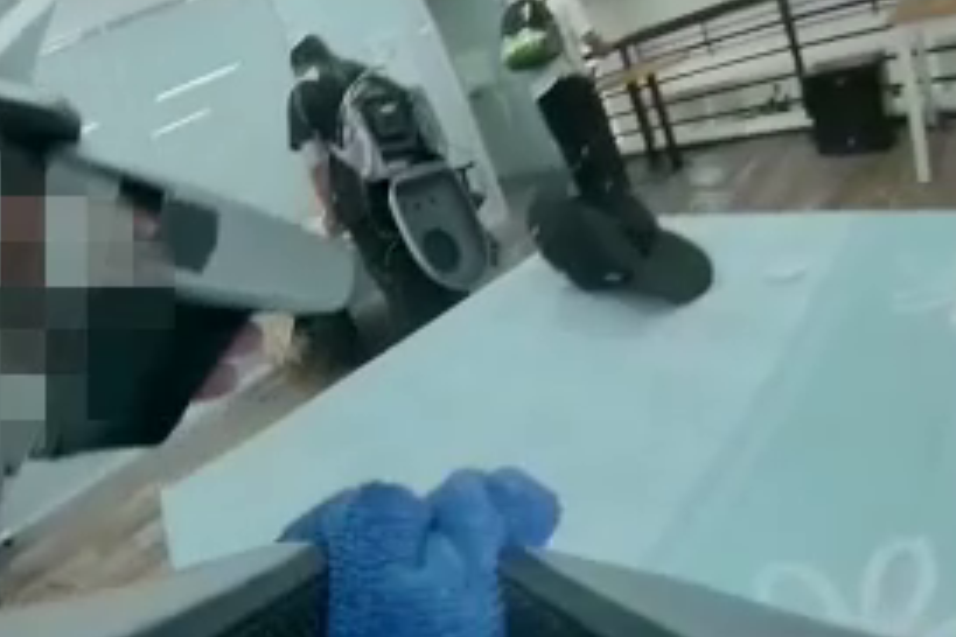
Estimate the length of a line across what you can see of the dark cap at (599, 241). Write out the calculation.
True span ≈ 20.2 cm
Opposite edges: (534, 231), (710, 260)
Apparent span = √((710 - 534)² + (260 - 231)²) = 178 px
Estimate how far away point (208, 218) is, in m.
0.150
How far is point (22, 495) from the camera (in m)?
2.511
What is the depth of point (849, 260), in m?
0.441
